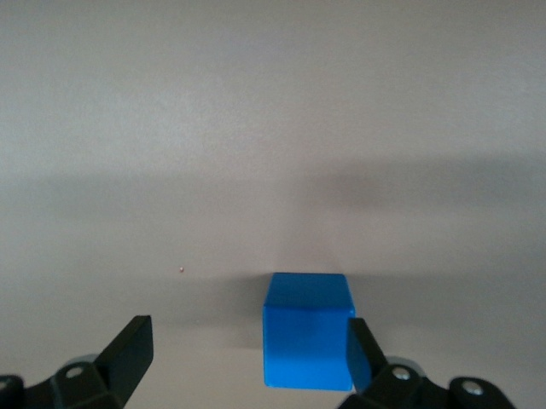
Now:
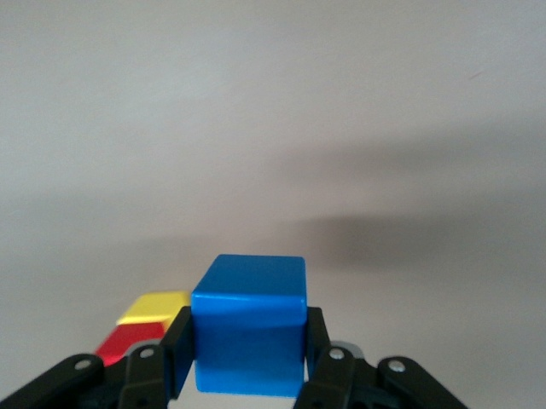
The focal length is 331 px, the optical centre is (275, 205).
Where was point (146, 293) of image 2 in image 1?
out of view
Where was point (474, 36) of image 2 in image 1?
[174, 235]
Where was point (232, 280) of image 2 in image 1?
moved
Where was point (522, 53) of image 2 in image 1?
[228, 262]
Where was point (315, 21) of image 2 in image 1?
[7, 193]
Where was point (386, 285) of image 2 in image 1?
out of view
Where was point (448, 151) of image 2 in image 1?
[158, 352]
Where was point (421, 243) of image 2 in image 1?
out of view
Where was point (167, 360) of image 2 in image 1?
on the gripper
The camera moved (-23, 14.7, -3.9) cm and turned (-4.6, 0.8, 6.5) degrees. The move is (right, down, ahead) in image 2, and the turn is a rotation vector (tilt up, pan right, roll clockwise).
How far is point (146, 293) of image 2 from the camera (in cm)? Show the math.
Match in image 1: out of view, so can't triangulate
Estimated depth ≈ 35.3 cm
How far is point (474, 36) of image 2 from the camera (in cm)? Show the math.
Match in image 1: (174, 235)
Lens distortion: small
With the camera's turn undone = (174, 235) rotated by (4.6, -0.8, -6.5) degrees = (172, 220)
Parallax in x = 172 - 474 = -302 px
Pixels from centre = 172 - 275 = -103 px
Depth = (focal length × move right - pixels from centre × move ahead) / parallax = (331 × (-23) - (-103) × (-3.9)) / (-302) = (-7613 - 401.7) / (-302) = -8014.7 / (-302) = 26.5 cm
